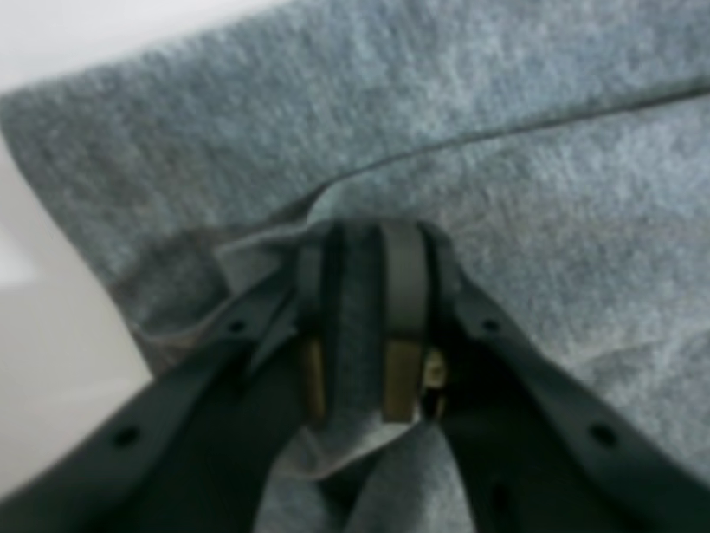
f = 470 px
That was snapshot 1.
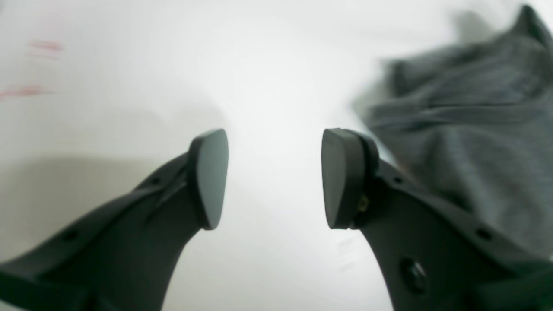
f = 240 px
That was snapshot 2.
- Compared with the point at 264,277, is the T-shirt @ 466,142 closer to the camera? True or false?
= False
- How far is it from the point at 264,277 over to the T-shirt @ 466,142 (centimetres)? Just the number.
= 20.6
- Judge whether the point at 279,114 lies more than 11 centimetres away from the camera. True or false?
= True
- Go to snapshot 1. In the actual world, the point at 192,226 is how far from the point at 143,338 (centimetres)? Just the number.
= 3.3
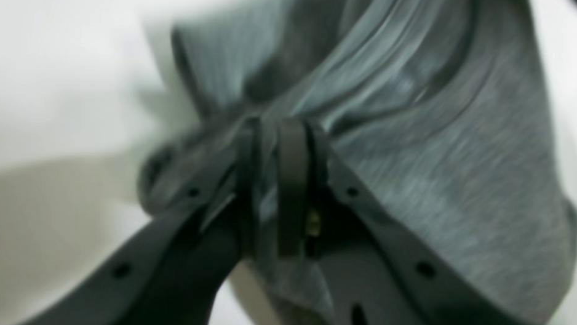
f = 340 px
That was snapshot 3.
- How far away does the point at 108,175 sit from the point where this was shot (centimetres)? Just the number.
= 12.6
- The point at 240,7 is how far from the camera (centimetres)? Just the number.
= 15.1
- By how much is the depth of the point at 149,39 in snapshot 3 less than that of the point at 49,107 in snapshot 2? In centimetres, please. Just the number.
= 3.1
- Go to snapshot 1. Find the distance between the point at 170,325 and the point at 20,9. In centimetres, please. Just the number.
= 7.0
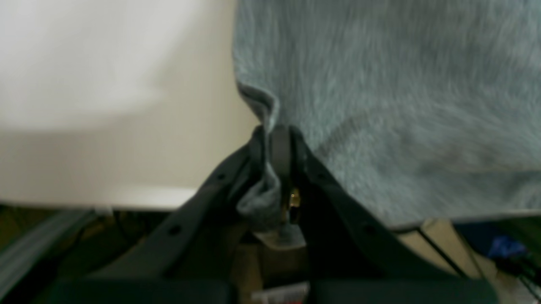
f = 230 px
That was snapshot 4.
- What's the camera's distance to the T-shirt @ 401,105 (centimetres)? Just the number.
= 14.9
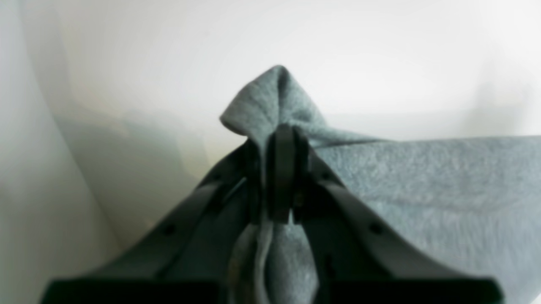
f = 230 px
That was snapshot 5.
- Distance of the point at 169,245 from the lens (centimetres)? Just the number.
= 5.8
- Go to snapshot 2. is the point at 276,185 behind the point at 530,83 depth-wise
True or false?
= False
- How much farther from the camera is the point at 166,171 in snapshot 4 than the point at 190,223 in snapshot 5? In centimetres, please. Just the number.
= 11.0
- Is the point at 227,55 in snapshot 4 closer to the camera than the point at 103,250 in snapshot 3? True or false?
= False
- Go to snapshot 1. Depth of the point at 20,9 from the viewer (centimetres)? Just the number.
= 9.5
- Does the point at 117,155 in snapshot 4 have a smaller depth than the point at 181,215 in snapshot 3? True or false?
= False
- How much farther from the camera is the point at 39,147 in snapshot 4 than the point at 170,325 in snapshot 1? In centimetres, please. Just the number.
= 7.2
